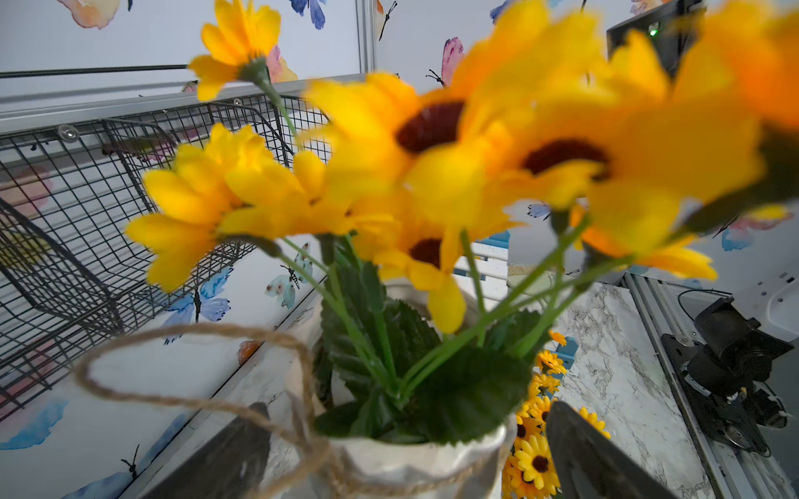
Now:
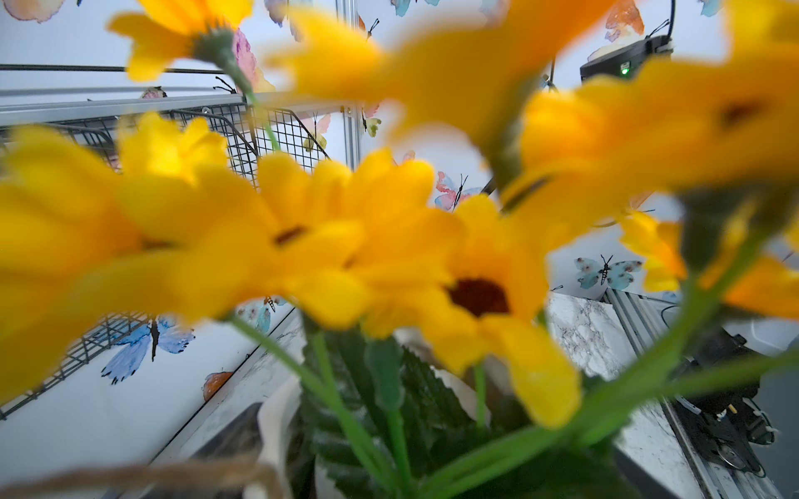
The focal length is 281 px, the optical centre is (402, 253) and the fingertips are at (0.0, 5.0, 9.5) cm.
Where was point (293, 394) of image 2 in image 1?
[316, 324]
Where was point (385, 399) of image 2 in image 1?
[373, 305]
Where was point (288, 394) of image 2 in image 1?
[312, 324]
